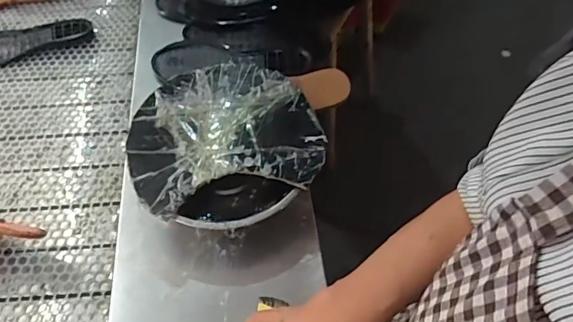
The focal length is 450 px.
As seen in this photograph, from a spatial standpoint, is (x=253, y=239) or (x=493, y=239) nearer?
(x=493, y=239)

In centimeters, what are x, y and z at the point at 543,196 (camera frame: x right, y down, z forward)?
(14.1, 2.1, 27.0)

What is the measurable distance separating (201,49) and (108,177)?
26.1cm

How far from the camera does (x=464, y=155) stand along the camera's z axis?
90.54 inches

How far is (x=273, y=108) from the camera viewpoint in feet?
1.913

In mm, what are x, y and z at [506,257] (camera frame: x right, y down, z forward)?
(128, 58, 280)

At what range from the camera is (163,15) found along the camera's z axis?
838 millimetres

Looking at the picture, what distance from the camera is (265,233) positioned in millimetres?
564

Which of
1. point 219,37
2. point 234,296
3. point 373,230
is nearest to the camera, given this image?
point 234,296

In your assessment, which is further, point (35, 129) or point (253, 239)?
point (35, 129)

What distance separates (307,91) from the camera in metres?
0.663

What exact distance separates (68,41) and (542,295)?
0.814 meters

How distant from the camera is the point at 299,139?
0.558 metres

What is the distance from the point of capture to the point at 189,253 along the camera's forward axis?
1.767 feet

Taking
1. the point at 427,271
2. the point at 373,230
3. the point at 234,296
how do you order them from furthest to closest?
the point at 373,230 → the point at 234,296 → the point at 427,271

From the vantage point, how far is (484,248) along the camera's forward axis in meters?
0.295

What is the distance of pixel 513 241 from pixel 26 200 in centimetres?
59.6

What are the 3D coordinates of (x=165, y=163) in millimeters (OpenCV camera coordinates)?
(-147, 3, 533)

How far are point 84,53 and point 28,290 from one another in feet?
1.458

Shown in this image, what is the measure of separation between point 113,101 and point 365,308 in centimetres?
53.1

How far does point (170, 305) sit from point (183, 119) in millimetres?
227

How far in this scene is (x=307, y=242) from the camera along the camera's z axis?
1.826ft
